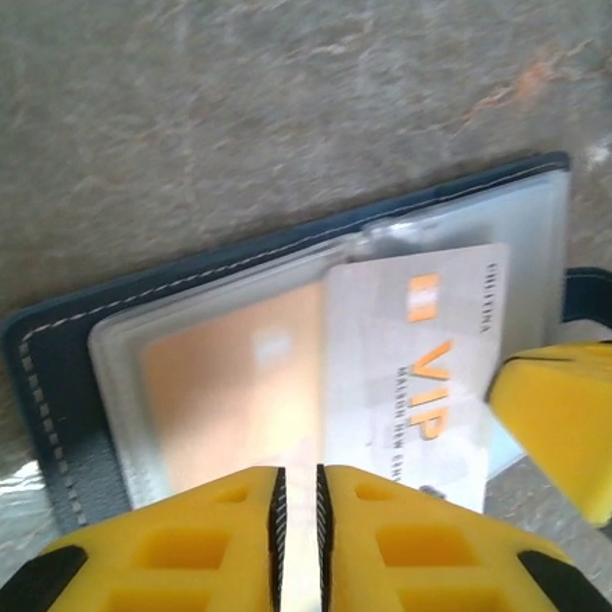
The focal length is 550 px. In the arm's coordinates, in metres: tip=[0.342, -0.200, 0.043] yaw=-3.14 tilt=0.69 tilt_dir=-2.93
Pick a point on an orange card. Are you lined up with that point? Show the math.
Orange card: pixel (217, 370)
Where the gripper would land if it went straight down: (225, 428)
Gap right in the picture ~ 0.000 m
Gap up in the picture ~ 0.013 m
Picture right, in the arm's axes = (cos(yaw), sin(yaw)) = (cos(-3.14), sin(-3.14)) = (-1.000, -0.002)
Picture up, in the arm's axes = (-sin(yaw), cos(yaw)) = (0.002, -1.000)
Move = gap right * picture right + gap up * picture up = 0.000 * (-1.000, -0.002) + 0.013 * (0.002, -1.000) = (0.000, -0.013) m
Target = tip + move = (0.342, -0.200) + (0.000, -0.013) = (0.342, -0.213) m
Length of the move = sqrt(0.000**2 + (-0.013)**2) = 0.013 m
Lined up (within 0.02 m)? 0.013 < 0.02, so yes
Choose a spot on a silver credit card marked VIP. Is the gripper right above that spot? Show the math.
Silver credit card marked VIP: pixel (412, 370)
Where the gripper would land if it went straight down: (225, 428)
Gap right in the picture ~ 0.049 m
Gap up in the picture ~ 0.000 m
Picture right, in the arm's axes = (cos(yaw), sin(yaw)) = (cos(-3.14), sin(-3.14)) = (-1.000, -0.002)
Picture up, in the arm's axes = (-sin(yaw), cos(yaw)) = (0.002, -1.000)
Move = gap right * picture right + gap up * picture up = 0.049 * (-1.000, -0.002) + 0.000 * (0.002, -1.000) = (-0.049, 0.000) m
Target = tip + move = (0.342, -0.200) + (-0.049, 0.000) = (0.293, -0.200) m
Length of the move = sqrt((-0.049)**2 + 0.000**2) = 0.049 m
Lined up (within 0.02 m)? 0.049 >= 0.02, so no
